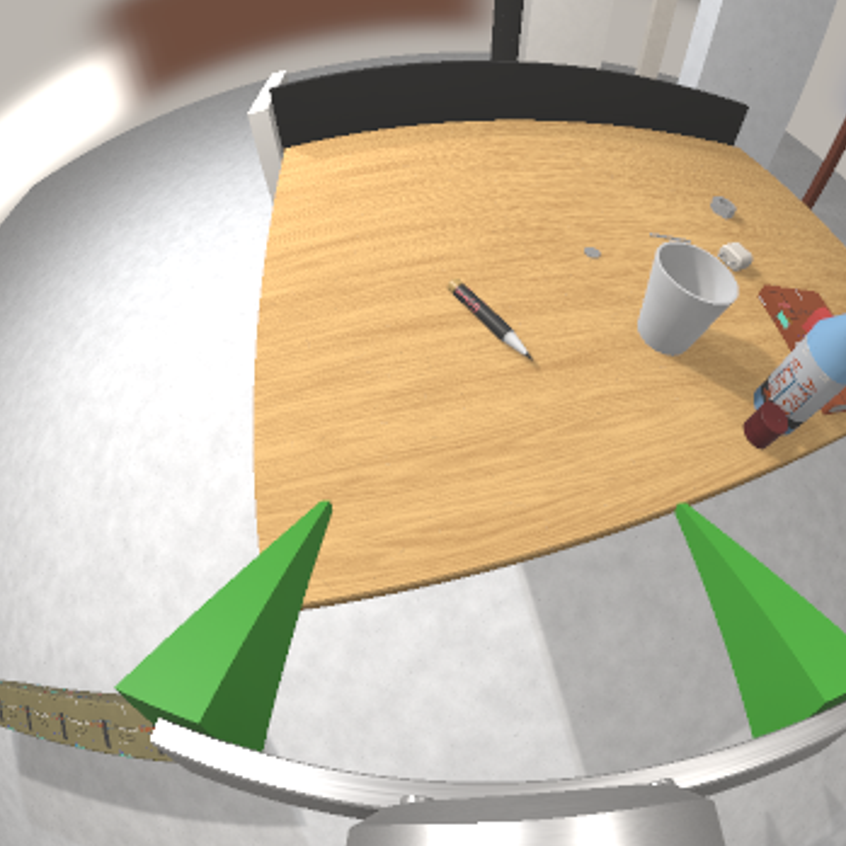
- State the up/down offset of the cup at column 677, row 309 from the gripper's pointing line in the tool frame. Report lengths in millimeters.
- 21 mm up
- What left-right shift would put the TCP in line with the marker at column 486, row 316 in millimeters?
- 3 mm to the left
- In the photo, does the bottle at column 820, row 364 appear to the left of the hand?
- no
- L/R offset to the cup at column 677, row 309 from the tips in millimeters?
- 165 mm to the right
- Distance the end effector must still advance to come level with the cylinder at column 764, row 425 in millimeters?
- 192 mm
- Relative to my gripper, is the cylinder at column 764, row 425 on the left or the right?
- right
